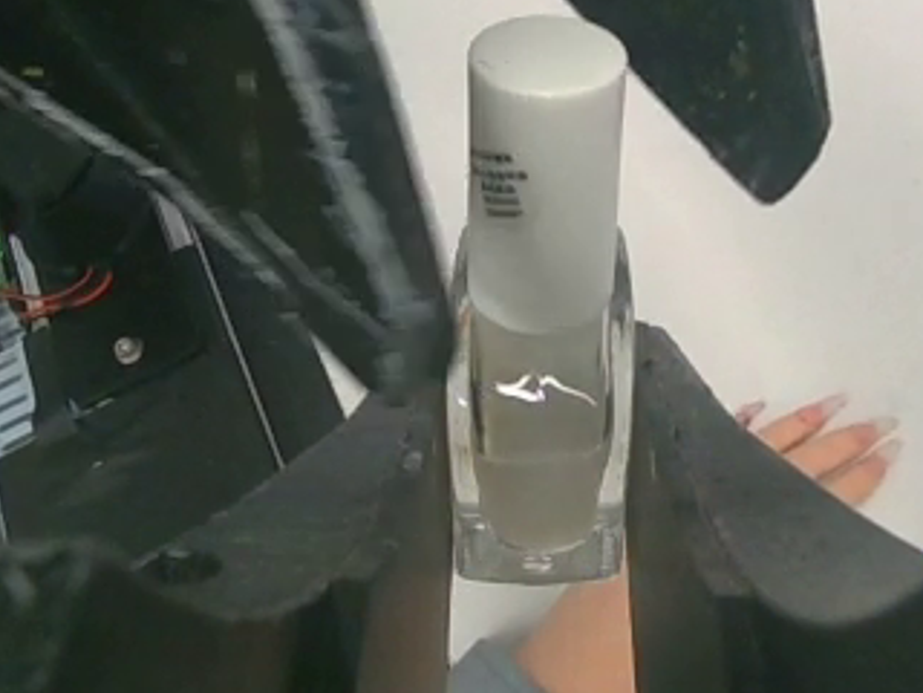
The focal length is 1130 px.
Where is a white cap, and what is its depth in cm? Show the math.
Pixel: (546, 73)
Edges: (546, 18), (546, 330)
Size in pixels = 330 - 18 = 312 px
Actual size ≈ 3.2 cm
Depth = focal length × actual size / size in pixels = 1130 × 3.2 / 312 = 11.6 cm
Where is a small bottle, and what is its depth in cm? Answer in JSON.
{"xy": [540, 376], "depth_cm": 12.1}
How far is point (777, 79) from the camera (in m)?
0.130
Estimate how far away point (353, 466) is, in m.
0.096
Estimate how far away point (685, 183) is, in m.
0.583
